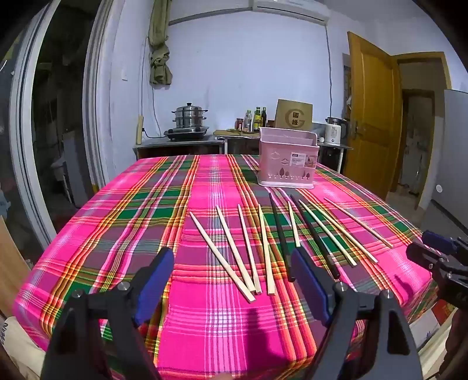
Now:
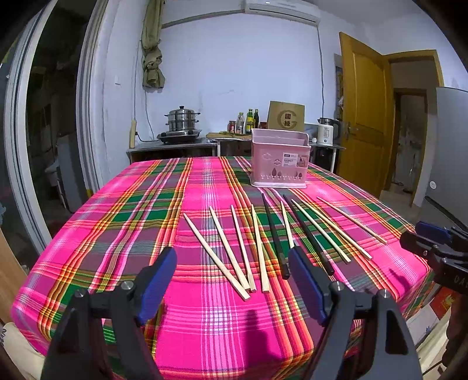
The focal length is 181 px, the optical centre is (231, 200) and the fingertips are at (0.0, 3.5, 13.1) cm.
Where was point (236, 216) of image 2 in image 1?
[243, 216]
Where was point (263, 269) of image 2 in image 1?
[269, 270]
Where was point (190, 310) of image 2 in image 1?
[195, 311]
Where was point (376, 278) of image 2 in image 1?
[381, 282]
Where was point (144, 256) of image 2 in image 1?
[148, 255]
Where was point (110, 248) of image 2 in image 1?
[115, 245]
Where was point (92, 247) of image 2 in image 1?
[96, 244]
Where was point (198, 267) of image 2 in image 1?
[204, 267]
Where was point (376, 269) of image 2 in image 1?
[382, 273]
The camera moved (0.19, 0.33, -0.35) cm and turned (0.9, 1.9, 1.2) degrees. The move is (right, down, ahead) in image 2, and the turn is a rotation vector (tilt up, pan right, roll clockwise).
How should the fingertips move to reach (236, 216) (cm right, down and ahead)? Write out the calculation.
In image 1: (243, 216)
Lens distortion: small
Without the rotation = (243, 216) rotated by (-0.9, -1.9, -1.2) degrees = (237, 219)
Disparity in y = 219 - 216 = 3 px, too small to triangulate
Depth ≈ 30.9 cm
Right of the camera = (x - centre x) * depth / focal length = (236 - 231) * 30.9 / 181 = 0.9 cm
Down from the camera = (y - centre y) * depth / focal length = (216 - 200) * 30.9 / 181 = 2.7 cm
Offset = (right, down, depth) - fingertips = (0.9, 2.7, 30.9) - (0.0, 3.5, 13.1) = (0.9, -0.8, 17.8) cm
Is that point where the fingertips would close? no
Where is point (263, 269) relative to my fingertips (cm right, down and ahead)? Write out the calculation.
In image 1: (269, 270)
Lens distortion: small
Without the rotation = (269, 270) rotated by (-0.9, -1.9, -1.2) degrees = (264, 272)
Disparity in y = 272 - 269 = 3 px, too small to triangulate
Depth ≈ 19.6 cm
Right of the camera ≈ 3.8 cm
Down from the camera ≈ 7.9 cm
Offset = (right, down, depth) - fingertips = (3.8, 7.9, 19.6) - (0.0, 3.5, 13.1) = (3.8, 4.4, 6.5) cm
Is that point where the fingertips would close? no
